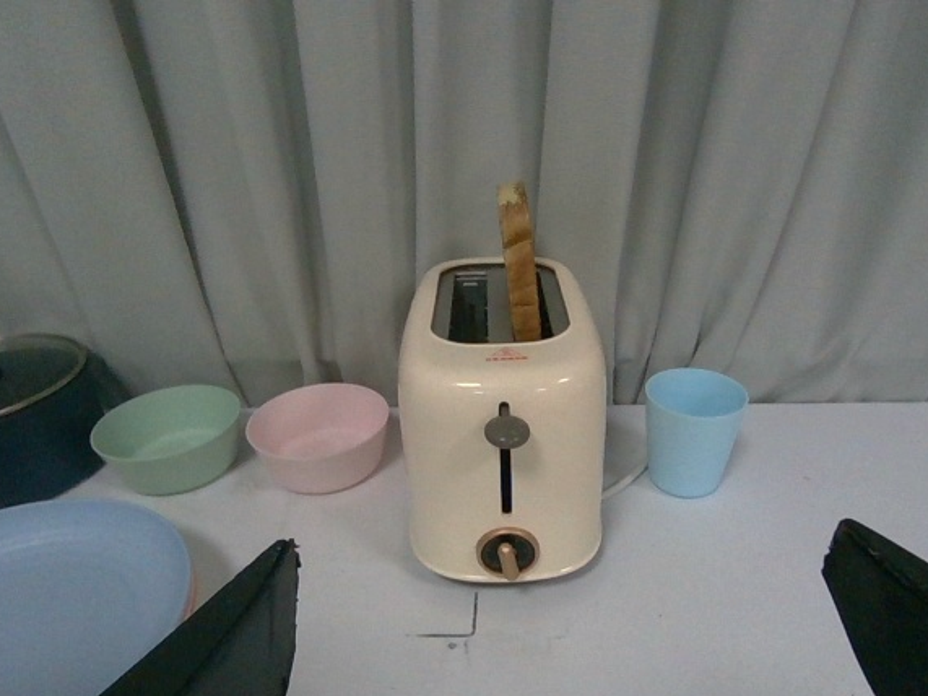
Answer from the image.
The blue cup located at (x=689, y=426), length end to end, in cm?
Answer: 10.0 centimetres.
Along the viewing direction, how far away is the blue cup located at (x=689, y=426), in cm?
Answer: 46.5 centimetres.
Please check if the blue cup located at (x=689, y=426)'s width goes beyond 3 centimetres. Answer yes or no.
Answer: Yes.
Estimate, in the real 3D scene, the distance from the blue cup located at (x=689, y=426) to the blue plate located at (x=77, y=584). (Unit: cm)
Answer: 43.5 centimetres.
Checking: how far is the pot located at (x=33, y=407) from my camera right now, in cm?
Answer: 48.9 centimetres.
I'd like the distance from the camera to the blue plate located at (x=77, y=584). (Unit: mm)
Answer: 430 millimetres.
